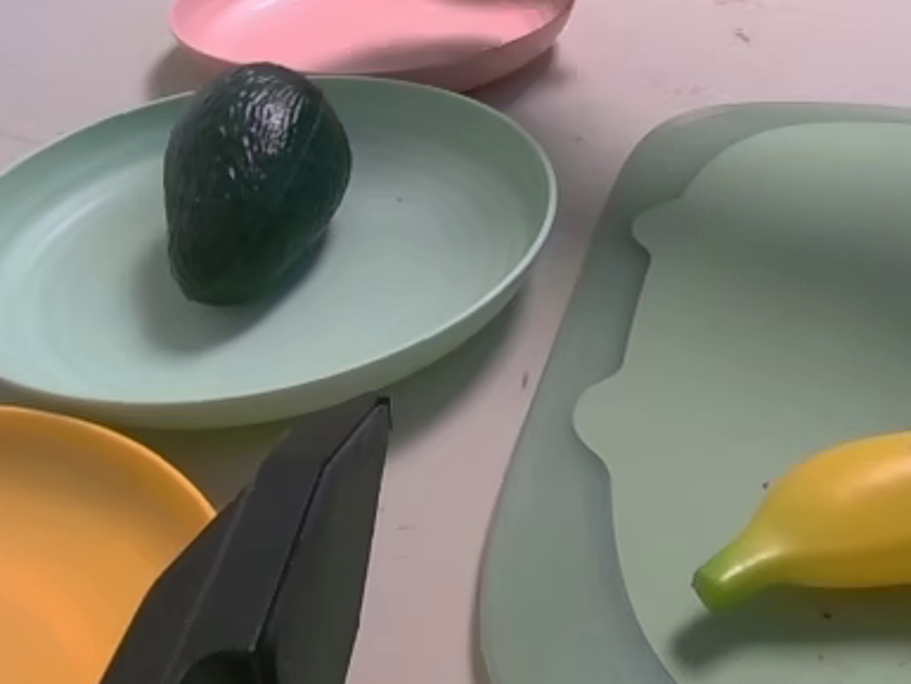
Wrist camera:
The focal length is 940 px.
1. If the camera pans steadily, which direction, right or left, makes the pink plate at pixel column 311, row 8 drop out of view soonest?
right
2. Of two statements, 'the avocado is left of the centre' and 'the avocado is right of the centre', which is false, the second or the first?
the second
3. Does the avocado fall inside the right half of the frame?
no
